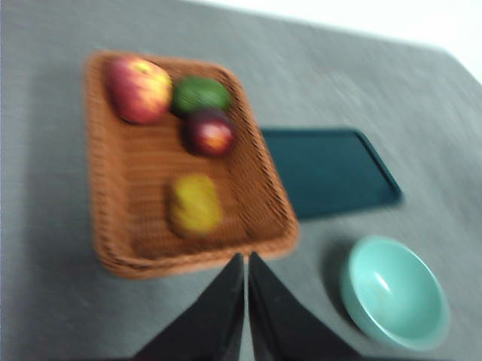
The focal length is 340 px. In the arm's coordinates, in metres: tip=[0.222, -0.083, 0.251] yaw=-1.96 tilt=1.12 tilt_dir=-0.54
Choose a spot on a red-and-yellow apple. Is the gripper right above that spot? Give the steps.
Red-and-yellow apple: pixel (140, 88)
Where the gripper would land: below the image
Gap right in the image: about -0.084 m
Gap up in the image: about 0.280 m
Image right, in the arm's axes = (cos(yaw), sin(yaw)) = (cos(-1.96), sin(-1.96)) = (-0.379, -0.925)
Image up, in the arm's axes = (-sin(yaw), cos(yaw)) = (0.925, -0.379)
Move = gap right * image right + gap up * image up = -0.084 * (-0.379, -0.925) + 0.280 * (0.925, -0.379) = (0.291, -0.028) m
Goal = tip + move = (0.222, -0.083) + (0.291, -0.028) = (0.513, -0.111) m
Distance to move = sqrt(0.291^2 + (-0.028)^2) = 0.292 m
Lined up (within 0.02 m)? 0.292 >= 0.02, so no
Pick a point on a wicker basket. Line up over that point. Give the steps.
Wicker basket: pixel (112, 256)
Where the gripper would land: below the image
Gap right in the image: about -0.063 m
Gap up in the image: about 0.083 m
Image right, in the arm's axes = (cos(yaw), sin(yaw)) = (cos(-1.96), sin(-1.96)) = (-0.379, -0.925)
Image up, in the arm's axes = (-sin(yaw), cos(yaw)) = (0.925, -0.379)
Move = gap right * image right + gap up * image up = -0.063 * (-0.379, -0.925) + 0.083 * (0.925, -0.379) = (0.101, 0.027) m
Goal = tip + move = (0.222, -0.083) + (0.101, 0.027) = (0.323, -0.056) m
Distance to move = sqrt(0.101^2 + 0.027^2) = 0.105 m
Lined up to begin with (within 0.02 m)? 0.105 >= 0.02, so no
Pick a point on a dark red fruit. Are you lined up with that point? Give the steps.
Dark red fruit: pixel (210, 131)
Where the gripper would land: below the image
Gap right in the image: about 0.003 m
Gap up in the image: about 0.255 m
Image right, in the arm's axes = (cos(yaw), sin(yaw)) = (cos(-1.96), sin(-1.96)) = (-0.379, -0.925)
Image up, in the arm's axes = (-sin(yaw), cos(yaw)) = (0.925, -0.379)
Move = gap right * image right + gap up * image up = 0.003 * (-0.379, -0.925) + 0.255 * (0.925, -0.379) = (0.235, -0.099) m
Goal = tip + move = (0.222, -0.083) + (0.235, -0.099) = (0.457, -0.182) m
Distance to move = sqrt(0.235^2 + (-0.099)^2) = 0.255 m
Lined up (within 0.02 m)? 0.255 >= 0.02, so no
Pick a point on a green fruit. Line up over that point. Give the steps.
Green fruit: pixel (200, 95)
Where the gripper would land: below the image
Gap right in the image: about -0.015 m
Gap up in the image: about 0.316 m
Image right, in the arm's axes = (cos(yaw), sin(yaw)) = (cos(-1.96), sin(-1.96)) = (-0.379, -0.925)
Image up, in the arm's axes = (-sin(yaw), cos(yaw)) = (0.925, -0.379)
Move = gap right * image right + gap up * image up = -0.015 * (-0.379, -0.925) + 0.316 * (0.925, -0.379) = (0.298, -0.106) m
Goal = tip + move = (0.222, -0.083) + (0.298, -0.106) = (0.520, -0.189) m
Distance to move = sqrt(0.298^2 + (-0.106)^2) = 0.316 m
Lined up to begin with (within 0.02 m)? 0.316 >= 0.02, so no
